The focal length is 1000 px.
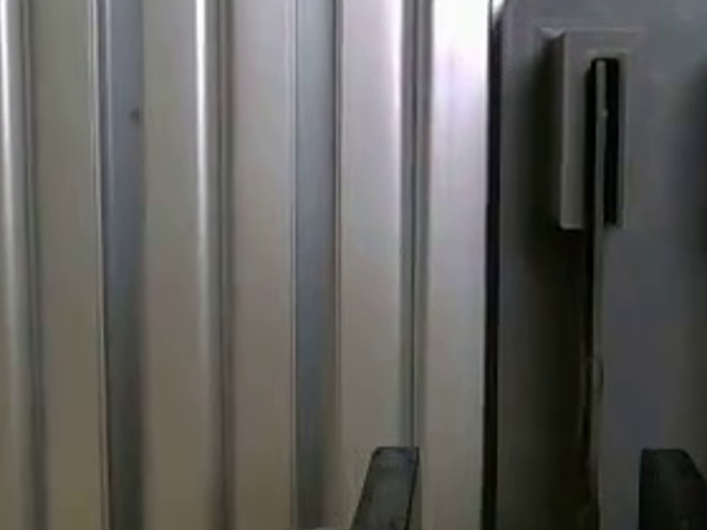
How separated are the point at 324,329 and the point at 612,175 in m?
0.072

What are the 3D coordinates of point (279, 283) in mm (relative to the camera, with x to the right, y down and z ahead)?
(-15, 4, 213)

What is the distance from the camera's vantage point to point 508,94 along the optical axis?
196mm

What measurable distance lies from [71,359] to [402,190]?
0.261 feet

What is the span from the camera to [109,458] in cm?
22.2

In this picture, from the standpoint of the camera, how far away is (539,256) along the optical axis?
0.199 meters

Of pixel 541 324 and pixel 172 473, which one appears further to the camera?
pixel 172 473

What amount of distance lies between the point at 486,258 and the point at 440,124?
0.030 meters

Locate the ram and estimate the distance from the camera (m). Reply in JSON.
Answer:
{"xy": [597, 357], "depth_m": 0.195}

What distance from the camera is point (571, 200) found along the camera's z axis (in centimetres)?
17.6

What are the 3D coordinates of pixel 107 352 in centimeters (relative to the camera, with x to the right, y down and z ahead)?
(-5.2, 1.8, 21.9)

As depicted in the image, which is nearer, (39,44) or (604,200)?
(604,200)

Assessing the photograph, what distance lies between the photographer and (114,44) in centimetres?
21.1

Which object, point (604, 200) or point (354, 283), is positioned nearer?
point (604, 200)

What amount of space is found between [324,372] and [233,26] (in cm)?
7.5

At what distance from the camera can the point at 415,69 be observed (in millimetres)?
205

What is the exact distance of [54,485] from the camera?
0.223 meters

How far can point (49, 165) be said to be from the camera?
0.215m
